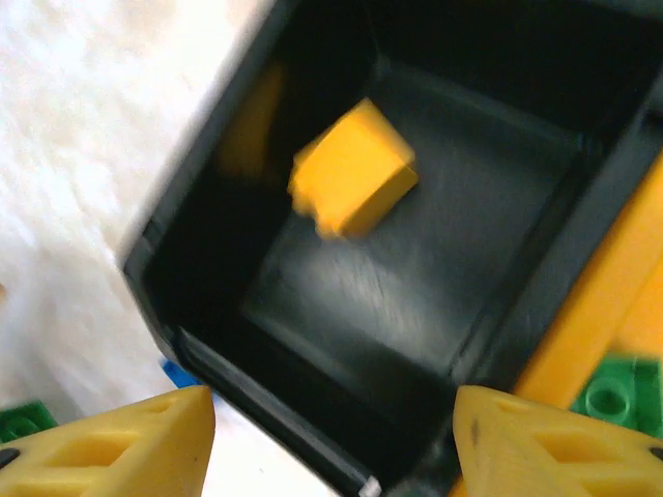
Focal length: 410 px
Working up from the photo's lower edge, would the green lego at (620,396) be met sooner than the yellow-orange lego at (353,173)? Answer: yes
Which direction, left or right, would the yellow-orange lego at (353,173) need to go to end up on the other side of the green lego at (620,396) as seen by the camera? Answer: right
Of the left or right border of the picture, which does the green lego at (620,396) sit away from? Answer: left
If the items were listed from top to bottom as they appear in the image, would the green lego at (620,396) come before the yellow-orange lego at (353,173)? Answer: no
